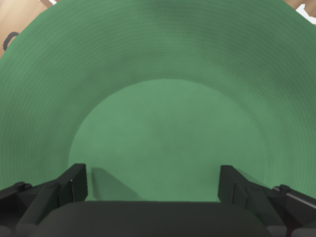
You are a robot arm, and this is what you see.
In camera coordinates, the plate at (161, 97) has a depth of 114 millimetres.
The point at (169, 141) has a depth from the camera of 120 millimetres.
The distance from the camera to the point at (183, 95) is 113 millimetres.
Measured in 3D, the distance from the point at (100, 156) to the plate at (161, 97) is 57 millimetres.
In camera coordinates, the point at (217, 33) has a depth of 98 millimetres.
